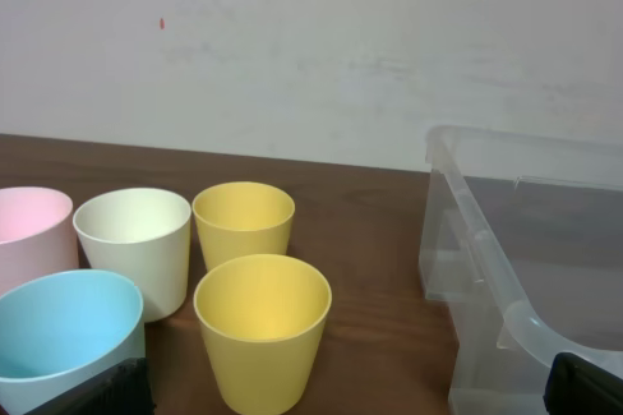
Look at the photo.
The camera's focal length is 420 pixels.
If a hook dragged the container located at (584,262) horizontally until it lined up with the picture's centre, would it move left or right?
Left
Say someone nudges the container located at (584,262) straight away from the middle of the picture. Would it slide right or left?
Right
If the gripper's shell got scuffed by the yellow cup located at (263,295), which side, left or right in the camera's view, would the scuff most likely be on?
Left
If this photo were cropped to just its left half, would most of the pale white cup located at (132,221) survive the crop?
Yes
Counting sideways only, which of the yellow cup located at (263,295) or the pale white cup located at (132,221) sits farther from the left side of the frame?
The yellow cup
